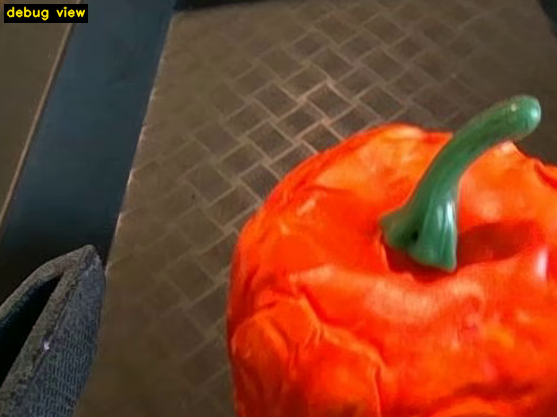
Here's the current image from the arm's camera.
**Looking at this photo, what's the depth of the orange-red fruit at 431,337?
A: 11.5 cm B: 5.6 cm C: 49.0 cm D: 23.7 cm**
A

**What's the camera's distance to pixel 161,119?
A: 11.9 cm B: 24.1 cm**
B

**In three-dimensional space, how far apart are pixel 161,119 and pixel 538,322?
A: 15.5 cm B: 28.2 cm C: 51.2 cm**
A

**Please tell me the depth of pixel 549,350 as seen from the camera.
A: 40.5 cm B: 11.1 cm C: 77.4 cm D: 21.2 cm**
B

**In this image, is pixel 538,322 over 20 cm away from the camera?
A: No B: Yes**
A

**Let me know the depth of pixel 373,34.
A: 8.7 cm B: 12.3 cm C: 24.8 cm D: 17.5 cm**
C

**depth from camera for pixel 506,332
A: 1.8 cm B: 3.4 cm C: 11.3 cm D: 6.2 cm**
C

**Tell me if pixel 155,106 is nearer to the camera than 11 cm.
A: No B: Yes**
A

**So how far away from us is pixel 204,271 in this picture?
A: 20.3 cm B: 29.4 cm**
A

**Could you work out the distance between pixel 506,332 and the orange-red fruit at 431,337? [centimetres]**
1.1 cm

